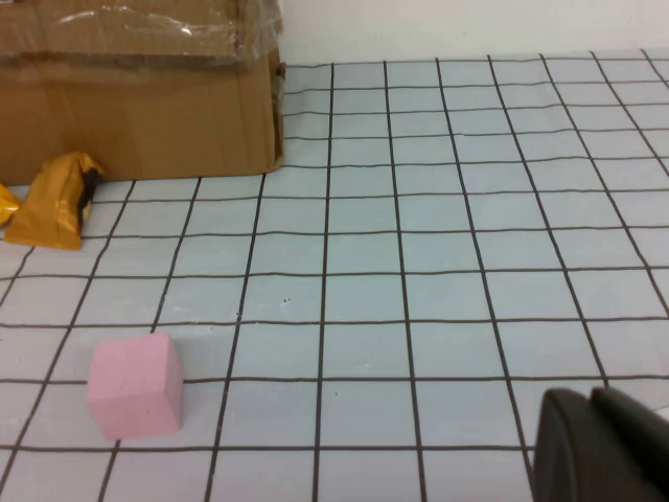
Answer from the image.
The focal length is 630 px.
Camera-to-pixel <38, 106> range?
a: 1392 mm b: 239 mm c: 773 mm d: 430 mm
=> d
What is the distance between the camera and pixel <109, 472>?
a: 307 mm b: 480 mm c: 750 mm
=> a
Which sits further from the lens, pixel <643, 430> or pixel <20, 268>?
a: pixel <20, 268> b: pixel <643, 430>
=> a
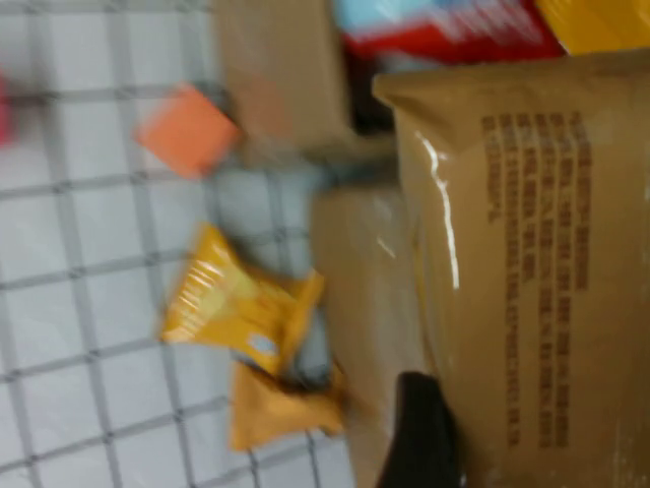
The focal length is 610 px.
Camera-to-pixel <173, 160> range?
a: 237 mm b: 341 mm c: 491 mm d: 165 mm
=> b
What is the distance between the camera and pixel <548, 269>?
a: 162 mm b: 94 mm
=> b
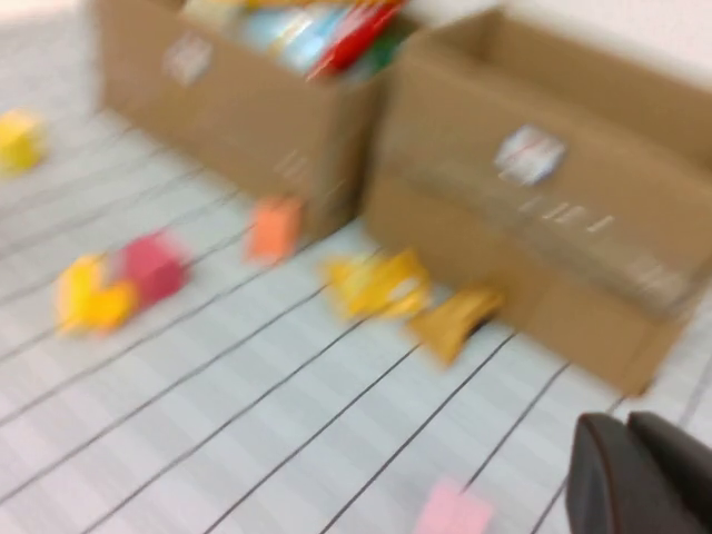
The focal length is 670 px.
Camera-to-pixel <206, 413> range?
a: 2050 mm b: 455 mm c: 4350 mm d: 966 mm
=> b
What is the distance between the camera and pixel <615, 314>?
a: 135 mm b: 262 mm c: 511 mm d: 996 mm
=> c
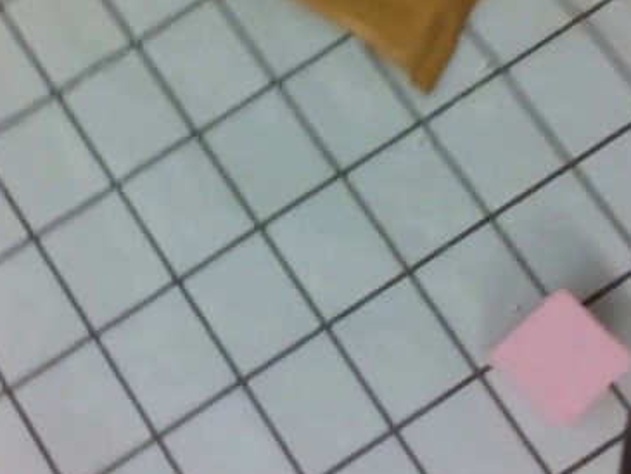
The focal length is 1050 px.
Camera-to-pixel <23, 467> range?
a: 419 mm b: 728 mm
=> a
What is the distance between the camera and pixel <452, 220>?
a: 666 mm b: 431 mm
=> b
